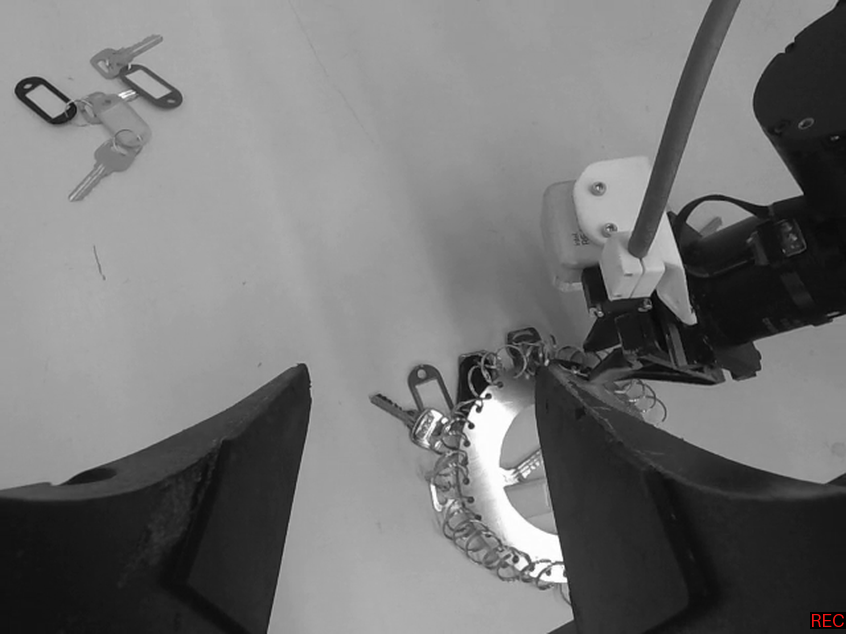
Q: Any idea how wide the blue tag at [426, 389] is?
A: approx. 2.3cm
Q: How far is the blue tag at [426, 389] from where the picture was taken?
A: approx. 33.8cm
